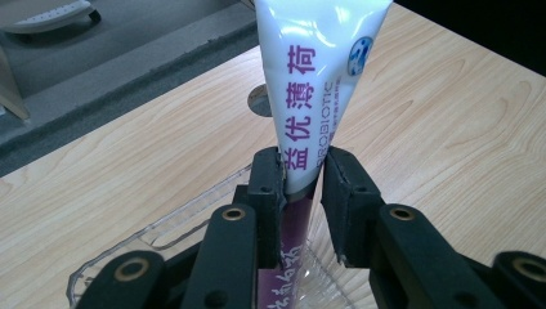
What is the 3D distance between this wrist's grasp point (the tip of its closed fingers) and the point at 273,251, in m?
0.040

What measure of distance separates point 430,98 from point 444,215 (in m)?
0.130

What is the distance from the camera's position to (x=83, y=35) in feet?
4.754

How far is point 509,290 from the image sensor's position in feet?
0.180

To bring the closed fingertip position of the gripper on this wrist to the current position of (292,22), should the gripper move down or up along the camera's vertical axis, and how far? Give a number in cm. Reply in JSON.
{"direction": "up", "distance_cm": 4.1}

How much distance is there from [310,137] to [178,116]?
241mm

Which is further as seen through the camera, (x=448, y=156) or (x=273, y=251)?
(x=448, y=156)

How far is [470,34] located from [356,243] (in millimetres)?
1334

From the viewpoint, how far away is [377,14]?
0.239ft

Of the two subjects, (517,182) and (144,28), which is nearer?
(517,182)

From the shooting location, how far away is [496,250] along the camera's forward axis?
8.15 inches

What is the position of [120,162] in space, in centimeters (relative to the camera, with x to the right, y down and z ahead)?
(-14.6, 0.8, 26.6)

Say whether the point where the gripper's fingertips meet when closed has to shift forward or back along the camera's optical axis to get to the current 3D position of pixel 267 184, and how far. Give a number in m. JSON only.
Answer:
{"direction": "back", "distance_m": 0.033}

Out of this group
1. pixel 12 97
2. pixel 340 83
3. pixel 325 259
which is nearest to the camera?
pixel 340 83

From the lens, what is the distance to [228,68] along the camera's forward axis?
33.2 centimetres

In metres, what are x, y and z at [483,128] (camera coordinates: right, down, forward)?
(0.202, -0.026, 0.267)

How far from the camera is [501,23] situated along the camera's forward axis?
971 mm

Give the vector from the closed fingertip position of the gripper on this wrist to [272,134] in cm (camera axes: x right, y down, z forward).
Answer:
(-1.0, -2.8, 16.4)

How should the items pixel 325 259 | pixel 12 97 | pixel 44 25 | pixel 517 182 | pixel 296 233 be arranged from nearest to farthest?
pixel 296 233
pixel 325 259
pixel 517 182
pixel 12 97
pixel 44 25

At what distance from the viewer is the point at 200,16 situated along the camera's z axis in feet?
4.914

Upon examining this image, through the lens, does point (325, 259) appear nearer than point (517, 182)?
Yes

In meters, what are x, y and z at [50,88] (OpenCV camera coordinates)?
(-0.993, -0.298, 1.237)

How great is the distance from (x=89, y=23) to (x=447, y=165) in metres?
1.853

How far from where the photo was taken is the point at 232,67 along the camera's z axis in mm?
333

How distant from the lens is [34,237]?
0.230 meters

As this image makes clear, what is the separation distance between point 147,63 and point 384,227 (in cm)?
144.9

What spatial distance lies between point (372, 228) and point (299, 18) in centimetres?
5.9
